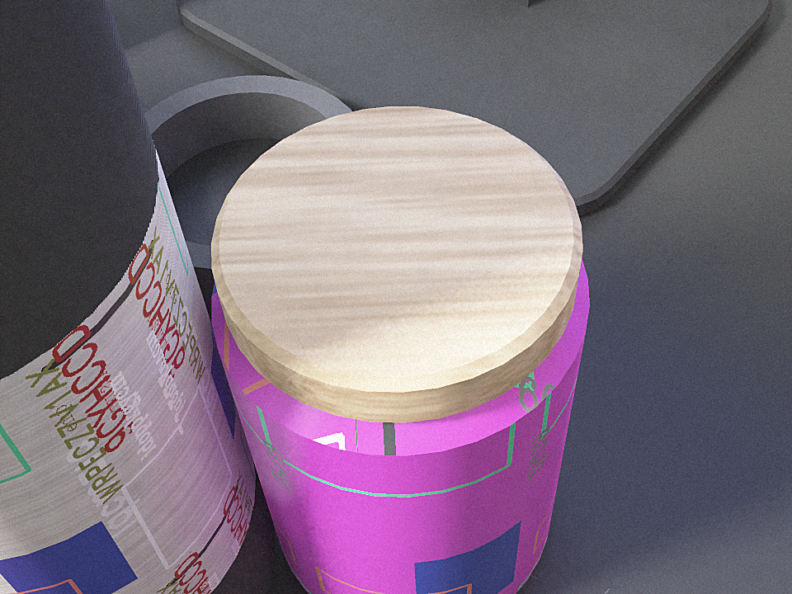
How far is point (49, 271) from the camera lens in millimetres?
153

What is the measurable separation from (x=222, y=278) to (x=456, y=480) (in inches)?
2.47

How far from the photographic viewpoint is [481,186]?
0.213 m

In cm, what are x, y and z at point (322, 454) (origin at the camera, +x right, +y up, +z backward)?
(-1.5, -3.1, -20.5)

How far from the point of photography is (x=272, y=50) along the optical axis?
0.426 m

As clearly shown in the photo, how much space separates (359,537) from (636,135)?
0.713 feet

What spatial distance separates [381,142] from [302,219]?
2.7cm

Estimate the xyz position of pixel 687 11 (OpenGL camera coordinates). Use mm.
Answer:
(122, 119, -430)

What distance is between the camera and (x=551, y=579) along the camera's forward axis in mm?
296

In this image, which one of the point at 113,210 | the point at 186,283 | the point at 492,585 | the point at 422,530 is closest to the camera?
the point at 113,210

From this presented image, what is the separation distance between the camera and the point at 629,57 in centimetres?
41.5

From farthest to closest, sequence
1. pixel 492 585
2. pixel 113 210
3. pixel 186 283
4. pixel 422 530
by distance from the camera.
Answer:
pixel 492 585
pixel 422 530
pixel 186 283
pixel 113 210

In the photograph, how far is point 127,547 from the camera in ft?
0.702

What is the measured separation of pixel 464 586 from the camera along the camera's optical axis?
10.17 inches

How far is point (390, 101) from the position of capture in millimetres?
405

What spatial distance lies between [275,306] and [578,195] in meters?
0.200

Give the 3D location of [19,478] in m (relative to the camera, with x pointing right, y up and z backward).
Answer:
(-0.065, -0.032, -0.178)

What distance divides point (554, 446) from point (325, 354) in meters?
0.071

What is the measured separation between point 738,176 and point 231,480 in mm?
237

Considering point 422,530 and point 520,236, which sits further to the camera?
point 422,530

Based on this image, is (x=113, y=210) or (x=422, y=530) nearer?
(x=113, y=210)

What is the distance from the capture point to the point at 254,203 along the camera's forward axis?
0.213 m

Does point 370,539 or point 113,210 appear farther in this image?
point 370,539
